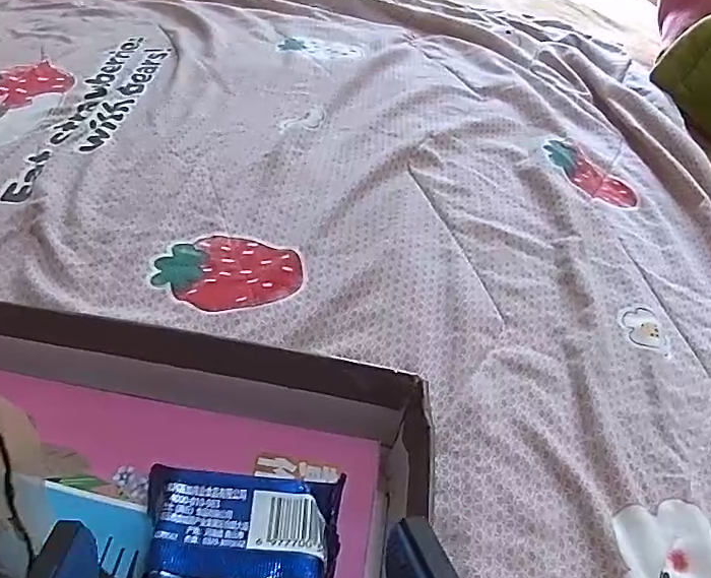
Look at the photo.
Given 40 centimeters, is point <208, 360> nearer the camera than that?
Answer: Yes.
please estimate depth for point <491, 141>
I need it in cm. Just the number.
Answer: 43.4
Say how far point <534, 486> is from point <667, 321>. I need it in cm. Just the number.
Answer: 15.0
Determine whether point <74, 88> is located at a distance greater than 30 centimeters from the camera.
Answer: Yes.
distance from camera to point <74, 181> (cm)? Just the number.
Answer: 34.1
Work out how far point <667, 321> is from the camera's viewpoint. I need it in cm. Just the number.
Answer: 31.9
